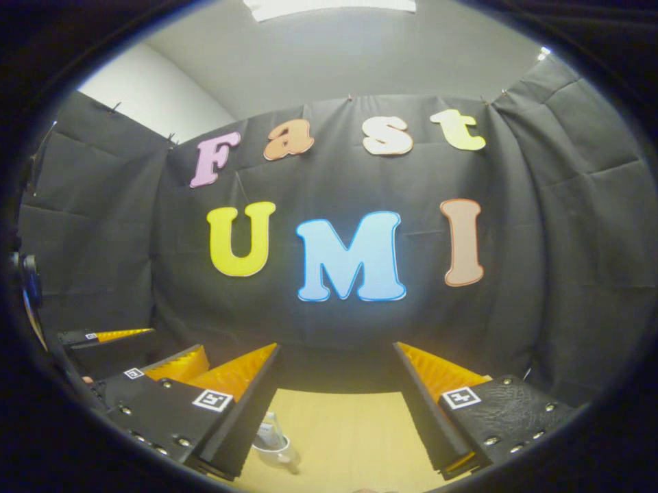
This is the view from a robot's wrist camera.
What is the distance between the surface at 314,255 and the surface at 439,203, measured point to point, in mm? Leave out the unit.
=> 459
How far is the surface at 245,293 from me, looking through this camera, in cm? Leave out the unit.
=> 70.4
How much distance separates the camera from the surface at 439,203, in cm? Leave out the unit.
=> 65.5
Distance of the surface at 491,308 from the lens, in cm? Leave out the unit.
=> 56.9
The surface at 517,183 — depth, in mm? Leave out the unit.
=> 595
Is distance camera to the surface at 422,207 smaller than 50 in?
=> Yep.
